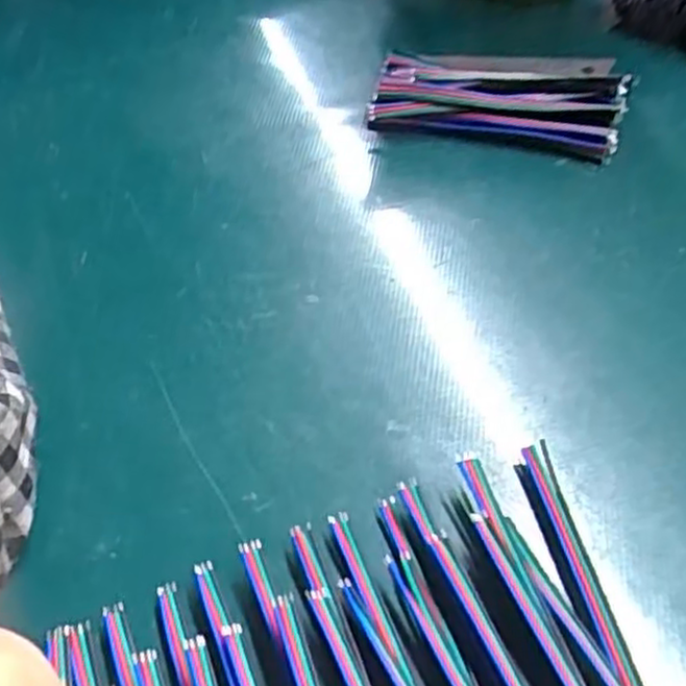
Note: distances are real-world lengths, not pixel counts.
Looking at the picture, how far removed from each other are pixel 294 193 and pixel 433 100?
0.231 feet

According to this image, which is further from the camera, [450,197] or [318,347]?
[450,197]

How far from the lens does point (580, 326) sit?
25.9cm

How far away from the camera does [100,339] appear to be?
254mm

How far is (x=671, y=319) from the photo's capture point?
0.849ft

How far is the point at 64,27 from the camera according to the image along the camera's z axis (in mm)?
367

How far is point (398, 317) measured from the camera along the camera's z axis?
10.25 inches

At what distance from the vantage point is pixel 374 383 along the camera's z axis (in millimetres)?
246

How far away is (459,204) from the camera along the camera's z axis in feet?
0.95

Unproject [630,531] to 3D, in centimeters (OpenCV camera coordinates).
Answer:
(8.0, 5.3, 21.8)

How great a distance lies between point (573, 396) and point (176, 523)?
12.6cm

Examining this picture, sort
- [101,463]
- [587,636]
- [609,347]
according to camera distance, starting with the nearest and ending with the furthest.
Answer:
[587,636] → [101,463] → [609,347]

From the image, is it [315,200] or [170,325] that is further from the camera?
[315,200]

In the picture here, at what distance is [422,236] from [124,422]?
124mm

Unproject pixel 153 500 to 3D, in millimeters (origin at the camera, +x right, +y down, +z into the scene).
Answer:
(-54, 45, 223)

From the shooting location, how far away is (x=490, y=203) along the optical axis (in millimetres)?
288

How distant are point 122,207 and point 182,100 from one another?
62 millimetres

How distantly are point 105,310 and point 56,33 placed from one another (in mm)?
178

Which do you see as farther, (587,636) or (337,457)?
(337,457)

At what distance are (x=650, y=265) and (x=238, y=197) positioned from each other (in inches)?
5.95

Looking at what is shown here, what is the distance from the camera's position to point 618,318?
0.26 metres

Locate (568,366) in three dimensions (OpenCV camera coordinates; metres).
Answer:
(0.072, 0.008, 0.249)

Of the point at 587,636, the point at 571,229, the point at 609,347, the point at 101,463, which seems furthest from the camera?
the point at 571,229
